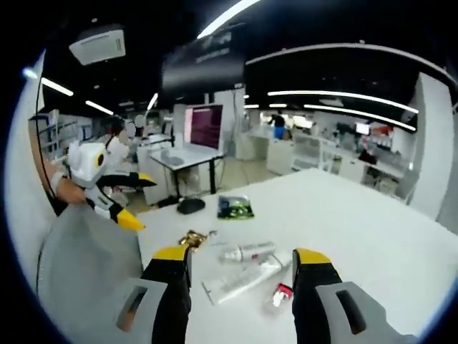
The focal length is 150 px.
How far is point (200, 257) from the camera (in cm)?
31.2
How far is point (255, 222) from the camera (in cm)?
45.3
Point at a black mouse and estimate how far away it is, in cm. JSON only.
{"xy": [188, 206], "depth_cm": 49.1}
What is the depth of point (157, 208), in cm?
163.9
